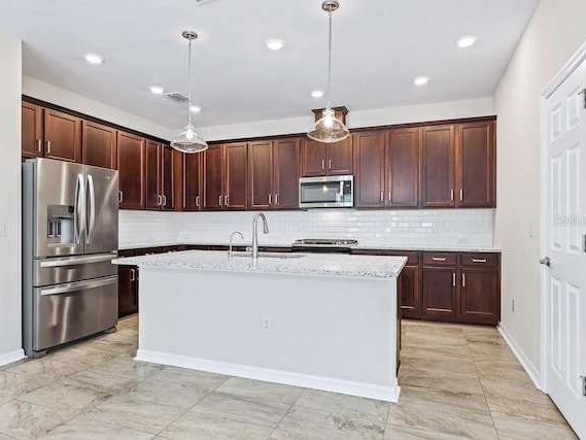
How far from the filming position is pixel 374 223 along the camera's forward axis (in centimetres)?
525

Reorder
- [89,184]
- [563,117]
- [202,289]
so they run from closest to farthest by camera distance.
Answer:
[563,117]
[202,289]
[89,184]

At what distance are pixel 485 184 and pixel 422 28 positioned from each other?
222 cm

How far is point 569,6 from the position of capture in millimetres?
2167

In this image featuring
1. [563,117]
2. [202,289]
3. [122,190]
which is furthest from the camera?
[122,190]

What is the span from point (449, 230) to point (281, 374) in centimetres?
318

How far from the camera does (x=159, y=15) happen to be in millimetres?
2801

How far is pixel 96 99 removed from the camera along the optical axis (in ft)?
15.2

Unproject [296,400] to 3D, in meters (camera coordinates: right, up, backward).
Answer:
(0.02, -1.17, -2.48)

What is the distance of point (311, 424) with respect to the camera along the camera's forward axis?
7.19 ft

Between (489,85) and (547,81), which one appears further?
(489,85)

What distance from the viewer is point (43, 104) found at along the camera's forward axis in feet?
12.5

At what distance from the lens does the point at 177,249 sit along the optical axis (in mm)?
5622

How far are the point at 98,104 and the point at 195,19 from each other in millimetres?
2523

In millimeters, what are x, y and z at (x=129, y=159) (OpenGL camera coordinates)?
(-2145, 795, -4965)

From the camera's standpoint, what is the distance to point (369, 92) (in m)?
4.45

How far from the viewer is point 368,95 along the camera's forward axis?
456cm

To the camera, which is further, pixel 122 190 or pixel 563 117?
pixel 122 190

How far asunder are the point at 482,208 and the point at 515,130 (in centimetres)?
137

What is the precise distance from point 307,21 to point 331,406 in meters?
2.72

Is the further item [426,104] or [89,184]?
[426,104]

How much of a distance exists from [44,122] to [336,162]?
11.0 ft

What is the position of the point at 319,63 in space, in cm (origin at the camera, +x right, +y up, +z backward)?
(25, 149, -364)
